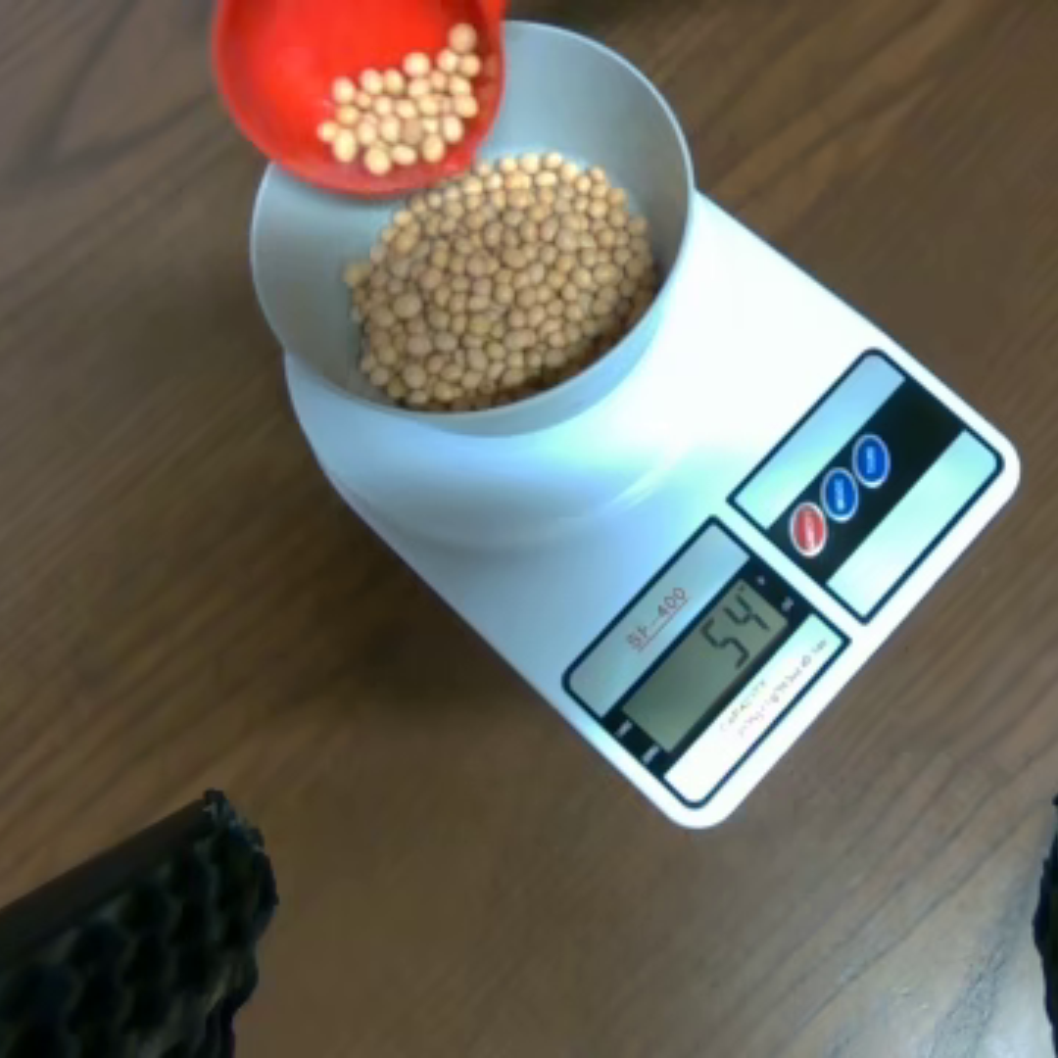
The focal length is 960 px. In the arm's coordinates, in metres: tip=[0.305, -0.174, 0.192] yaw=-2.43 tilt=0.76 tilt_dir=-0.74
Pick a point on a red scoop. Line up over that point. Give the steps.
Red scoop: at (271, 69)
Where the gripper would land: (723, 836)
Error right in the image ~ -0.101 m
Error up in the image ~ 0.171 m
Image right, in the arm's axes = (cos(yaw), sin(yaw)) = (cos(-2.43), sin(-2.43)) = (-0.757, -0.653)
Image up, in the arm's axes = (-sin(yaw), cos(yaw)) = (0.653, -0.757)
Move = error right * image right + error up * image up = -0.101 * (-0.757, -0.653) + 0.171 * (0.653, -0.757) = (0.188, -0.063) m
New position = tip + move = (0.305, -0.174) + (0.188, -0.063) = (0.493, -0.237) m
Length of the move = sqrt(0.188**2 + (-0.063)**2) = 0.198 m
Lined up before moving (within 0.02 m)? 0.198 >= 0.02, so no
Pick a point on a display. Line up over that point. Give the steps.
Display: at (700, 671)
Where the gripper would land: (723, 836)
Error right in the image ~ -0.006 m
Error up in the image ~ 0.046 m
Image right, in the arm's axes = (cos(yaw), sin(yaw)) = (cos(-2.43), sin(-2.43)) = (-0.757, -0.653)
Image up, in the arm's axes = (-sin(yaw), cos(yaw)) = (0.653, -0.757)
Move = error right * image right + error up * image up = -0.006 * (-0.757, -0.653) + 0.046 * (0.653, -0.757) = (0.035, -0.031) m
New position = tip + move = (0.305, -0.174) + (0.035, -0.031) = (0.340, -0.205) m
Length of the move = sqrt(0.035**2 + (-0.031)**2) = 0.047 m
Lined up before moving (within 0.02 m)? 0.047 >= 0.02, so no
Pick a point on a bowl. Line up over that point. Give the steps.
Bowl: at (583, 107)
Where the gripper would land: (723, 836)
Error right in the image ~ -0.037 m
Error up in the image ~ 0.202 m
Image right, in the arm's axes = (cos(yaw), sin(yaw)) = (cos(-2.43), sin(-2.43)) = (-0.757, -0.653)
Image up, in the arm's axes = (-sin(yaw), cos(yaw)) = (0.653, -0.757)
Move = error right * image right + error up * image up = -0.037 * (-0.757, -0.653) + 0.202 * (0.653, -0.757) = (0.160, -0.129) m
New position = tip + move = (0.305, -0.174) + (0.160, -0.129) = (0.465, -0.303) m
Length of the move = sqrt(0.160**2 + (-0.129)**2) = 0.206 m
Lined up before moving (within 0.02 m)? 0.206 >= 0.02, so no
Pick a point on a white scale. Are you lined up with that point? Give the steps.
White scale: at (689, 545)
Where the gripper would land: (723, 836)
Error right in the image ~ -0.009 m
Error up in the image ~ 0.083 m
Image right, in the arm's axes = (cos(yaw), sin(yaw)) = (cos(-2.43), sin(-2.43)) = (-0.757, -0.653)
Image up, in the arm's axes = (-sin(yaw), cos(yaw)) = (0.653, -0.757)
Move = error right * image right + error up * image up = -0.009 * (-0.757, -0.653) + 0.083 * (0.653, -0.757) = (0.061, -0.057) m
New position = tip + move = (0.305, -0.174) + (0.061, -0.057) = (0.366, -0.231) m
Length of the move = sqrt(0.061**2 + (-0.057)**2) = 0.083 m
Lined up (within 0.02 m)? 0.083 >= 0.02, so no
